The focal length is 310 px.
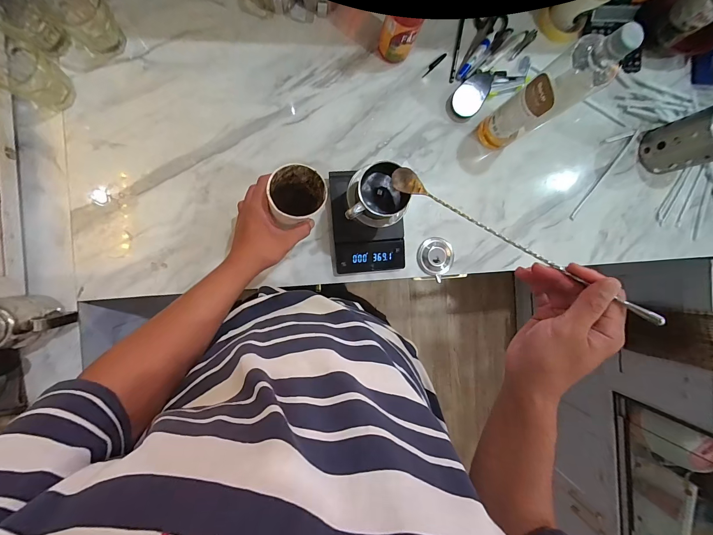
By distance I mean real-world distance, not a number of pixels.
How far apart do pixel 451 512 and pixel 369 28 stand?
72.0 cm

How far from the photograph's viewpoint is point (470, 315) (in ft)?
4.977

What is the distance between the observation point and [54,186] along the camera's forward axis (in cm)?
50.1

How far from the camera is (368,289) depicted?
140.6cm

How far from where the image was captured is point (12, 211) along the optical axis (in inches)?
18.54

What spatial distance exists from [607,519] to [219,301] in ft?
4.949

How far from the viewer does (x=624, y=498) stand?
3.395 feet

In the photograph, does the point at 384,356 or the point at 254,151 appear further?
the point at 254,151

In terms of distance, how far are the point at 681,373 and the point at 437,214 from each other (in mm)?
817

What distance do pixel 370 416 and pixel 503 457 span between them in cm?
18.4

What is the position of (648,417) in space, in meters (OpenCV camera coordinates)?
(0.893, 0.459, 0.945)

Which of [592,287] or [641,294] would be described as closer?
[592,287]

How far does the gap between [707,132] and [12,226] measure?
1.188 meters

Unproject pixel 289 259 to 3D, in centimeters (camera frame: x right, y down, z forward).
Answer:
(-12.2, -1.5, 56.6)

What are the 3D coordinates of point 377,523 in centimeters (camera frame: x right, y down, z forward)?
(1.1, 13.7, 16.5)

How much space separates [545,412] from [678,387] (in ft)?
2.915

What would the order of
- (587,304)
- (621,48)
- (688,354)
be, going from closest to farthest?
1. (587,304)
2. (621,48)
3. (688,354)

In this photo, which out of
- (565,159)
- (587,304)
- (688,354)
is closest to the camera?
(587,304)

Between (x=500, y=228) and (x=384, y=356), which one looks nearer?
(x=384, y=356)

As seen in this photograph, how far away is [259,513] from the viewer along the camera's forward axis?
0.149m

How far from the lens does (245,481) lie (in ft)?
0.521

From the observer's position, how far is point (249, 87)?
0.545 meters

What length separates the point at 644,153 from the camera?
0.660 metres
